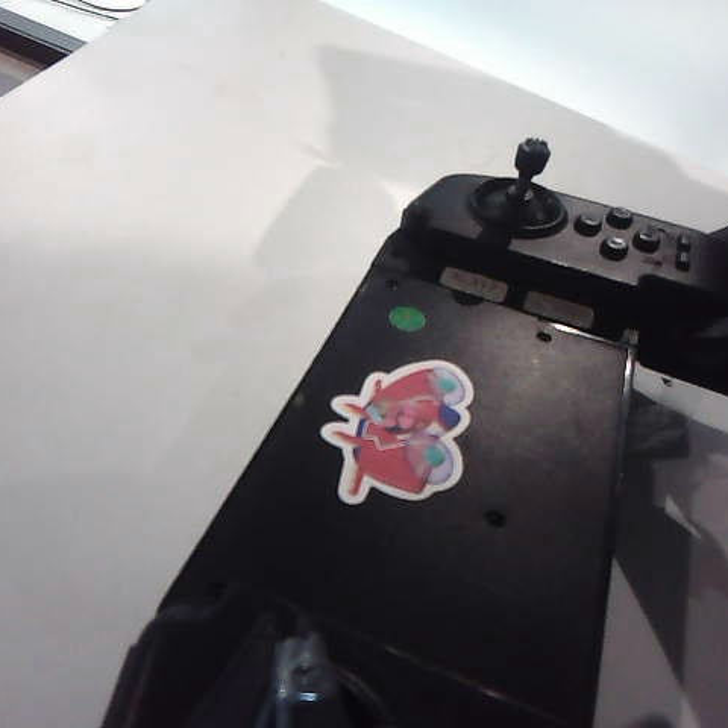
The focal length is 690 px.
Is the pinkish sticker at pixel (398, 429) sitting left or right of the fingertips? The answer is right.
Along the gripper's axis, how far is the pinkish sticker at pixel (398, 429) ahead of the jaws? 0.074 metres forward.
